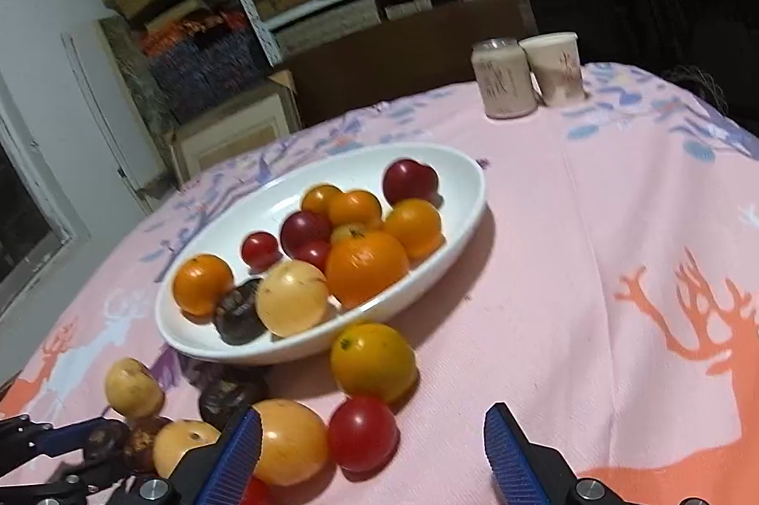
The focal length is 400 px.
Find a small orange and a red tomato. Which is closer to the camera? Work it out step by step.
Small orange: pixel (363, 265), depth ≈ 20.3 cm
Red tomato: pixel (363, 426), depth ≈ 15.1 cm
Compare the depths: 15.1 < 20.3
Closer to the camera: red tomato
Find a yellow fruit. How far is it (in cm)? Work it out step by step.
Pixel: (370, 359)
Opposite edges: (330, 352), (416, 370)
Span in pixels = √((416 - 330)² + (370 - 352)²) = 88 px
True span ≈ 3.8 cm
Depth = focal length · true span / span in pixels = 400 · 3.8 / 88 = 17.3 cm
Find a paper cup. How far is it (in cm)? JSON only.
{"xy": [553, 57], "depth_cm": 34.8}
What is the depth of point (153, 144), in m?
1.469
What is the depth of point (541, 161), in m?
0.305
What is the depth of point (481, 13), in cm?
98.0
